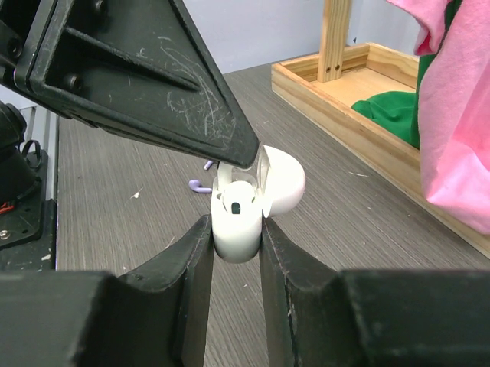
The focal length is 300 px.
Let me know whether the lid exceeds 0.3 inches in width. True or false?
True.
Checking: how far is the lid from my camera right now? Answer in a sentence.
Looking through the camera, the lid is about 4.7 inches away.
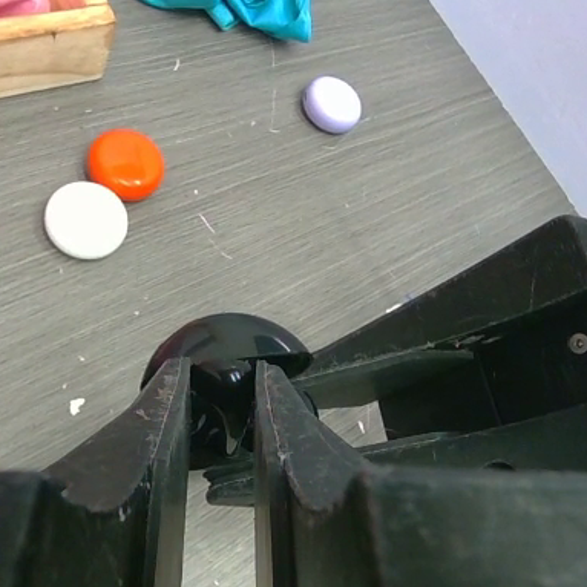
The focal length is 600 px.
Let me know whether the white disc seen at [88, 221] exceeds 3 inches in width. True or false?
False.
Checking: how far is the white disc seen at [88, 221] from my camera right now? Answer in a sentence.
Looking through the camera, the white disc seen at [88, 221] is about 14.1 inches away.
